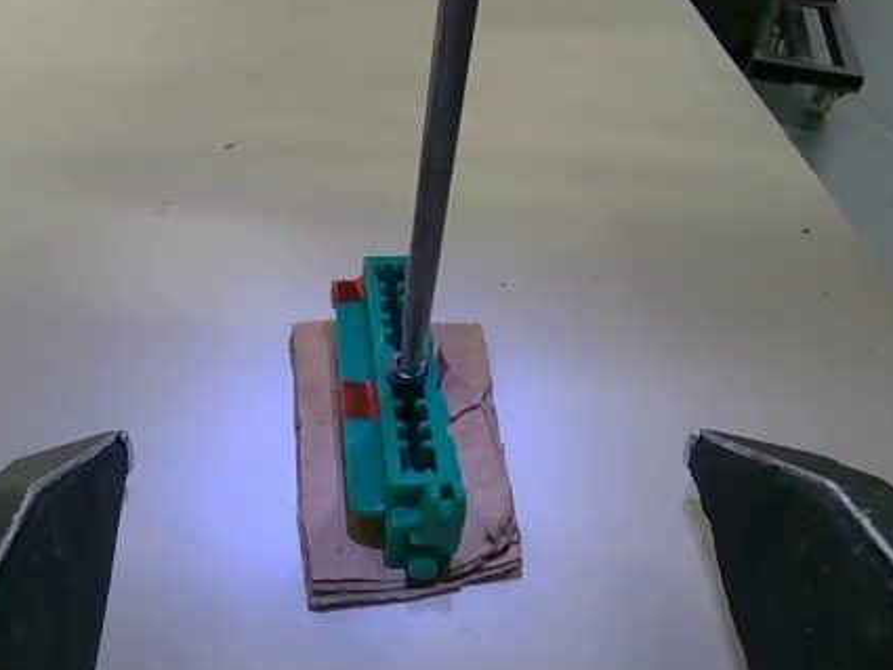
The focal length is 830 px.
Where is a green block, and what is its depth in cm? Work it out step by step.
Location: (400, 456)
Edges: (342, 431), (447, 409)
Size in pixels = √((447 − 342)² + (431 − 409)²) = 107 px
Real size ≈ 1.3 cm
Distance = focal length × real size ÷ size in pixels = 830 × 1.3 ÷ 107 = 10.1 cm
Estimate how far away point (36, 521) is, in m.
0.075
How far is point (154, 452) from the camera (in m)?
0.115
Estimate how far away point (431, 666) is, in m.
0.092
